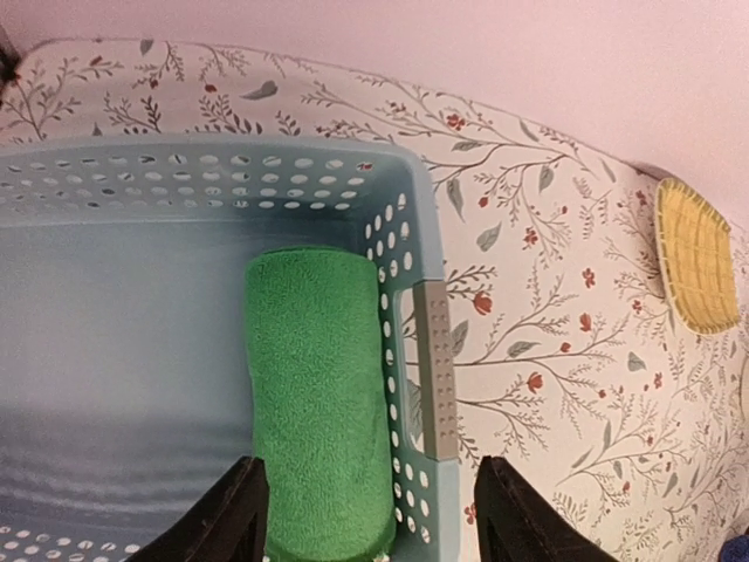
1. Where would you grab the pale blue perforated basket at pixel x=131, y=237, its right or left side, to pull it in toward the middle of the image?
Right
2. Say someone nudges the pale blue perforated basket at pixel x=131, y=237 straight toward the middle of the picture. Would it slide left or right?
Right
